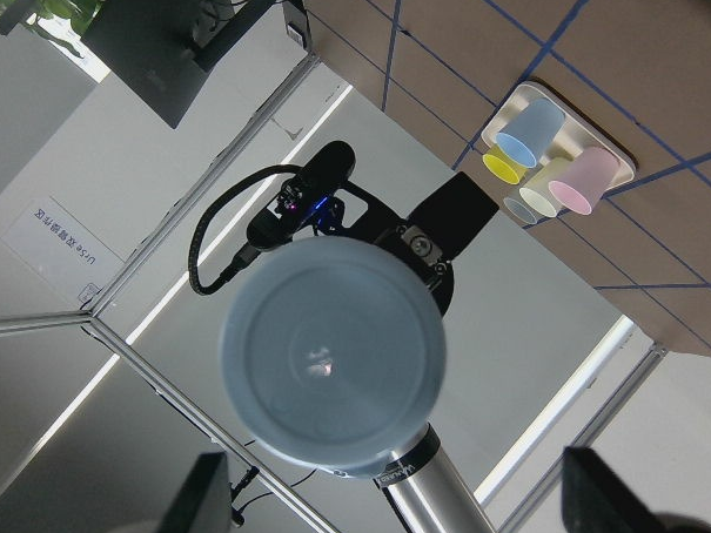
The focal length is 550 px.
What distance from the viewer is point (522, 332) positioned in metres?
2.52

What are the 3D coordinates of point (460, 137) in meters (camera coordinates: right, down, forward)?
(0.228, -0.281, 1.194)

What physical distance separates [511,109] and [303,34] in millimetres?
675

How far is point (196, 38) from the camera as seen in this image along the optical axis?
120.6cm

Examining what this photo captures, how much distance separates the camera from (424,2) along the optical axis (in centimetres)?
83.7

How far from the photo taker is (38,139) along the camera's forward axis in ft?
8.75

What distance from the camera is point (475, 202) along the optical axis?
26.7 cm

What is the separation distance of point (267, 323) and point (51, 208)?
292.8 centimetres

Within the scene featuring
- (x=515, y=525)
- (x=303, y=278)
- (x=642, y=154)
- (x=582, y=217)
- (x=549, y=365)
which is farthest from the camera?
(x=549, y=365)

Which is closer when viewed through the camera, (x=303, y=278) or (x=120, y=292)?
(x=303, y=278)

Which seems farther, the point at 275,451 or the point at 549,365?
the point at 549,365

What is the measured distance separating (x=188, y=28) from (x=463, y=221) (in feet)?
3.60

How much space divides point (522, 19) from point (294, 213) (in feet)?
1.71

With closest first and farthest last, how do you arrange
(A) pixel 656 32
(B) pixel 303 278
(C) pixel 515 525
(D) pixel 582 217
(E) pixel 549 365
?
(B) pixel 303 278, (A) pixel 656 32, (D) pixel 582 217, (C) pixel 515 525, (E) pixel 549 365

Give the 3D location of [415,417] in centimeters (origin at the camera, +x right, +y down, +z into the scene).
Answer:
(1.5, 3.8, 13.9)

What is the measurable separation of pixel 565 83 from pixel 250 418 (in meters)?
0.75

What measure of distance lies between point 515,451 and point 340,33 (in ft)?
6.69

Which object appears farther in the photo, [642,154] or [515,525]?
[515,525]

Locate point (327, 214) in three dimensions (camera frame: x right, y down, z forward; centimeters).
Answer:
(-1.8, -3.3, 34.7)

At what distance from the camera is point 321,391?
13.9 cm

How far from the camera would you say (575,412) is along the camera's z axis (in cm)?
249.1

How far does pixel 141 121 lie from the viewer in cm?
265.9

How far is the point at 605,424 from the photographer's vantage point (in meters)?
1.37
